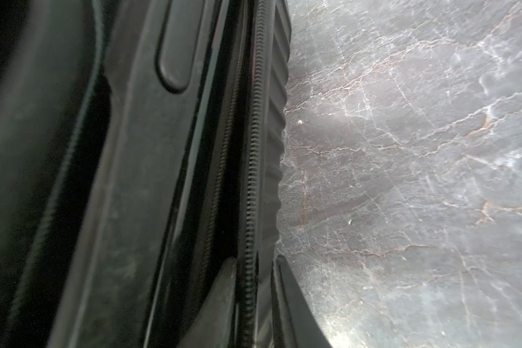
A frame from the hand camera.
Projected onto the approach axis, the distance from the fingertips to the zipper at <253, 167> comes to 0.5 inches.
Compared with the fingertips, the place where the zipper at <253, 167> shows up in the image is higher.
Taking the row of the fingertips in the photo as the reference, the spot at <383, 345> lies below it.
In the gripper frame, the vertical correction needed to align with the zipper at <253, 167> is 1.8 inches up.
